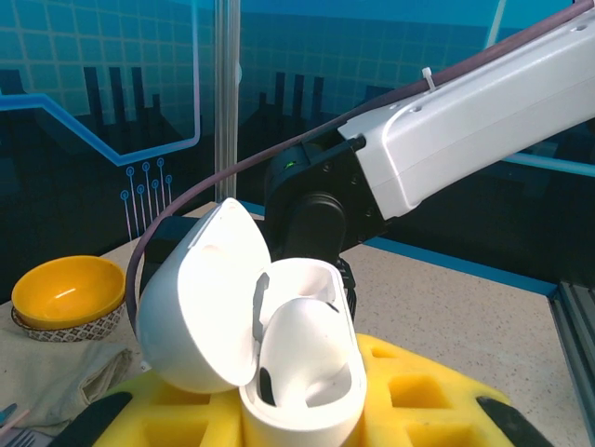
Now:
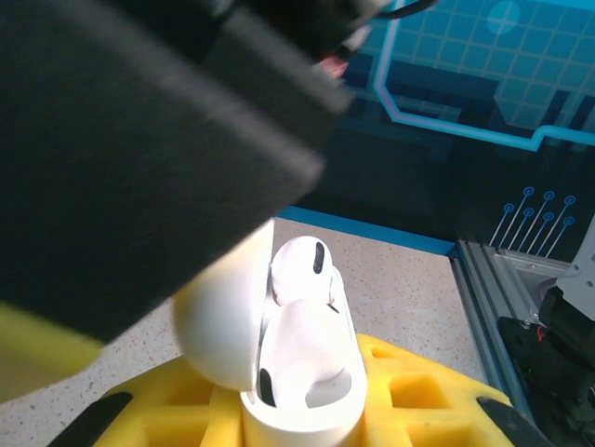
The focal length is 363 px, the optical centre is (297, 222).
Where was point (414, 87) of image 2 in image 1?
hidden
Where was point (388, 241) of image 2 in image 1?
[478, 276]
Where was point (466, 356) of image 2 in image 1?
[561, 392]
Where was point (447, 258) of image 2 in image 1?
[546, 298]
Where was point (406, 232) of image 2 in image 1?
[500, 270]
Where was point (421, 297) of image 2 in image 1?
[511, 330]
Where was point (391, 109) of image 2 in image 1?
hidden
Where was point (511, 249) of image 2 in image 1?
out of view
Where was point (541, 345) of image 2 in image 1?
out of view
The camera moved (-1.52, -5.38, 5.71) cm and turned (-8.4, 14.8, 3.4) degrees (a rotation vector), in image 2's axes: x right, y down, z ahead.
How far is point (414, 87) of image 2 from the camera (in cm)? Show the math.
Same point in image 1: hidden, so can't triangulate
Estimated depth ~ 59.6 cm
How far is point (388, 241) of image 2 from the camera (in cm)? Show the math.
Same point in image 1: (478, 276)
Lens distortion: small
With the camera's turn undone = (478, 276) rotated by (8.4, -14.8, -3.4) degrees = (372, 213)
Parallax in y = 213 - 241 = -28 px
Pixels from centre = 213 - 222 = -9 px
Depth = (focal length * move down - pixels from centre * move ahead) / parallax = (363 * (-5.38) - (-9) * 5.71) / (-28) = (-1952.94 - (-51.39)) / (-28) = -1901.55 / (-28) = 67.9 cm
